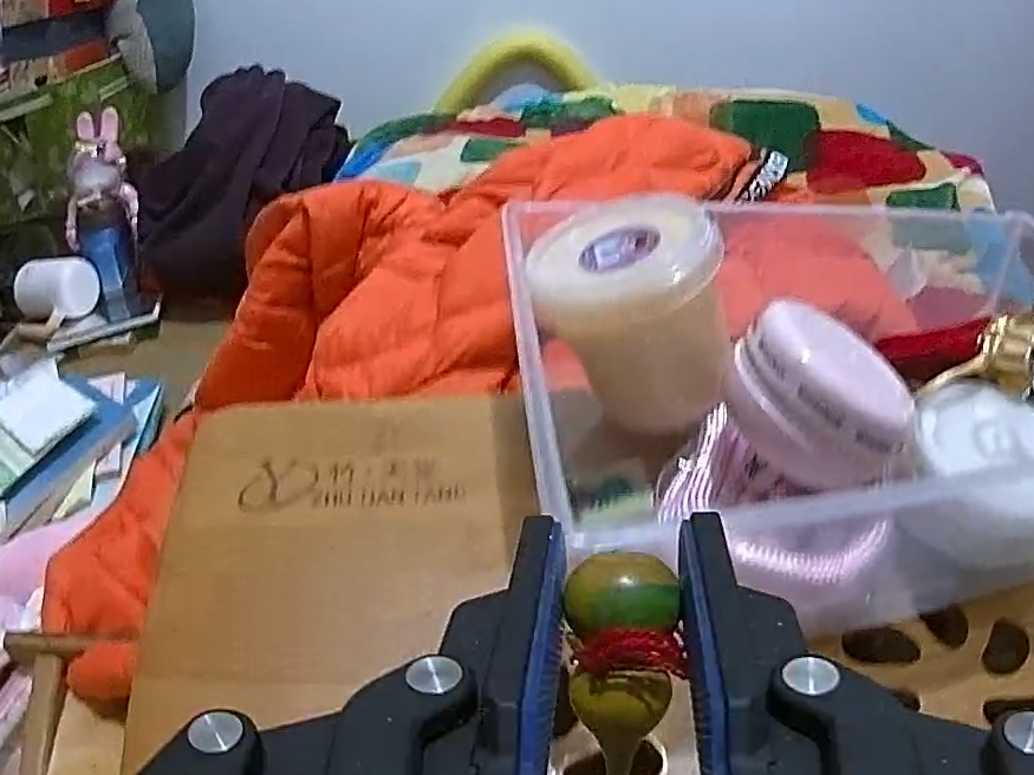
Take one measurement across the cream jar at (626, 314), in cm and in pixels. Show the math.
Actual size ~ 8.3 cm
Edges: (618, 201), (636, 432)
Apparent size = sqrt((636 - 618)**2 + (432 - 201)**2) = 232 px
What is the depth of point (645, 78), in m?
1.734
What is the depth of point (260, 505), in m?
0.231
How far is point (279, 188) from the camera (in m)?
0.820
